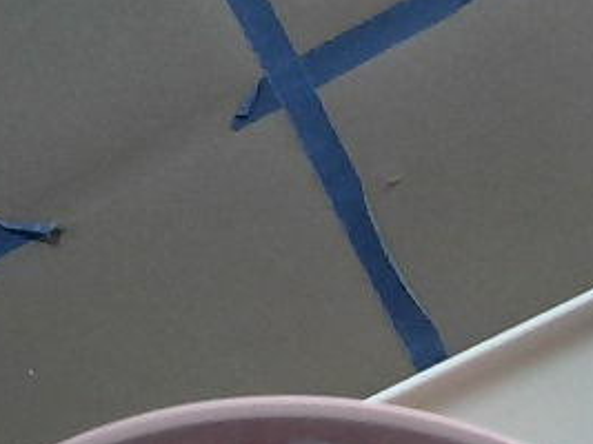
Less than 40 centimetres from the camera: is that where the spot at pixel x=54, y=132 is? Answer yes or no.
yes
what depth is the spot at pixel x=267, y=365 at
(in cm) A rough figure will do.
28 centimetres
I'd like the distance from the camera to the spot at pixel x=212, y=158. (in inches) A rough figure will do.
11 inches
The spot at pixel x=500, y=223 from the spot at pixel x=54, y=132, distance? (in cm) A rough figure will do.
13 centimetres
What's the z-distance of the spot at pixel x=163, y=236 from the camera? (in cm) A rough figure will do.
28 centimetres
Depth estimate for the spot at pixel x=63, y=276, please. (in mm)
284 millimetres
